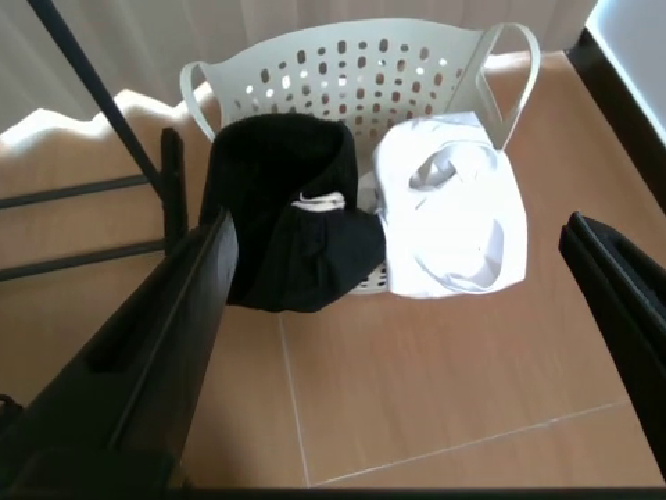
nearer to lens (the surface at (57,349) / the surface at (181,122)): the surface at (57,349)
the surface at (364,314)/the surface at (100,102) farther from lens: the surface at (364,314)
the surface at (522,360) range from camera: 78.2 cm
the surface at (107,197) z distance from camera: 95.7 cm
